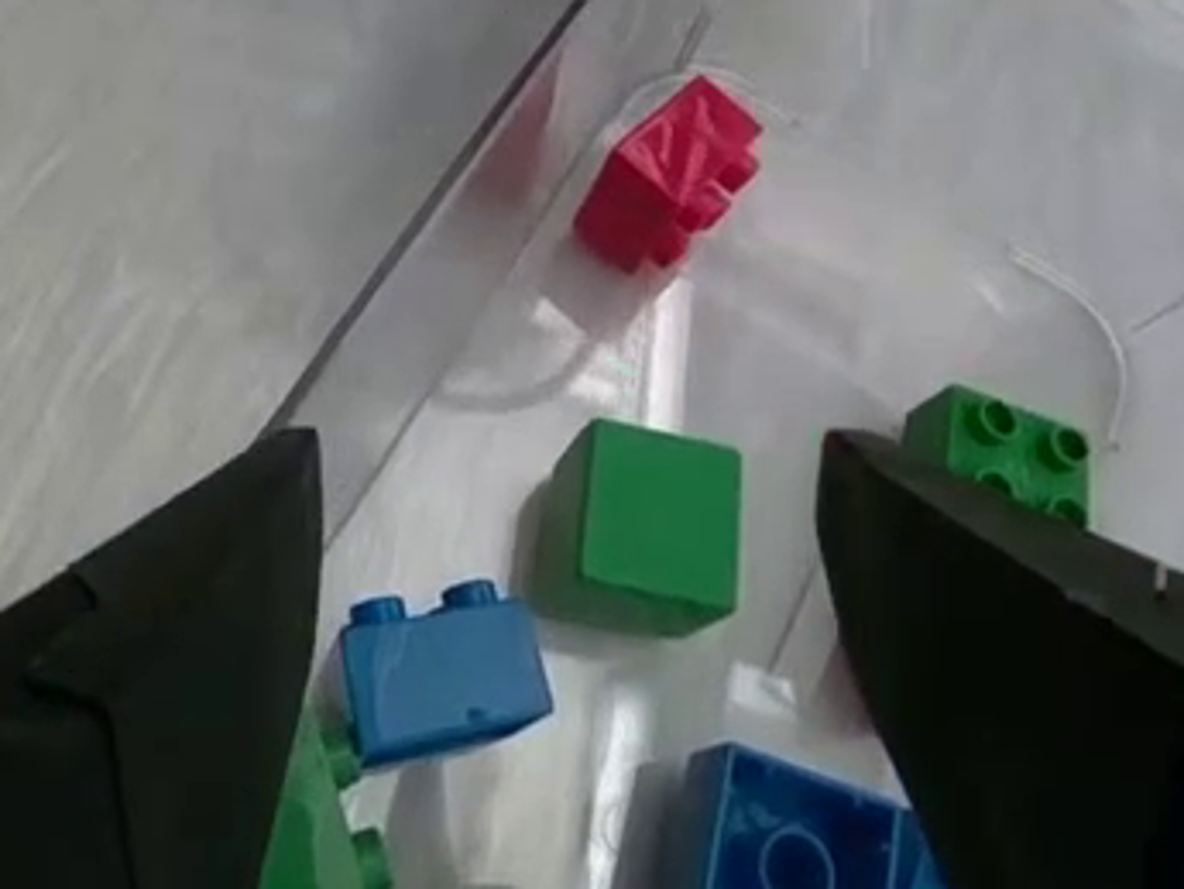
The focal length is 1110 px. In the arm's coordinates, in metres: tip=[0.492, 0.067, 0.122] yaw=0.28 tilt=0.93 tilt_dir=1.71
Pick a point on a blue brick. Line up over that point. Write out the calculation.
Blue brick: at (447, 691)
Going straight down, the gripper lands at: (426, 688)
Offset right in the image: about 0.004 m
Offset up in the image: about 0.000 m
Image right, in the arm's axes = (cos(yaw), sin(yaw)) = (cos(0.28), sin(0.28)) = (0.961, 0.276)
Image up, in the arm's axes = (-sin(yaw), cos(yaw)) = (-0.276, 0.961)
Move = offset right * image right + offset up * image up = 0.004 * (0.961, 0.276) + 0.000 * (-0.276, 0.961) = (0.004, 0.001) m
Goal = tip + move = (0.492, 0.067) + (0.004, 0.001) = (0.496, 0.068) m
Distance to move = sqrt(0.004^2 + 0.001^2) = 0.004 m
Lined up already (within 0.02 m)? 0.004 < 0.02, so yes
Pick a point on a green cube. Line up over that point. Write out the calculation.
Green cube: at (640, 530)
Going straight down, the gripper lands at: (426, 688)
Offset right in the image: about 0.040 m
Offset up in the image: about 0.032 m
Image right, in the arm's axes = (cos(yaw), sin(yaw)) = (cos(0.28), sin(0.28)) = (0.961, 0.276)
Image up, in the arm's axes = (-sin(yaw), cos(yaw)) = (-0.276, 0.961)
Move = offset right * image right + offset up * image up = 0.040 * (0.961, 0.276) + 0.032 * (-0.276, 0.961) = (0.030, 0.042) m
Goal = tip + move = (0.492, 0.067) + (0.030, 0.042) = (0.522, 0.109) m
Distance to move = sqrt(0.030^2 + 0.042^2) = 0.052 m
Lined up already (within 0.02 m)? 0.052 >= 0.02, so no
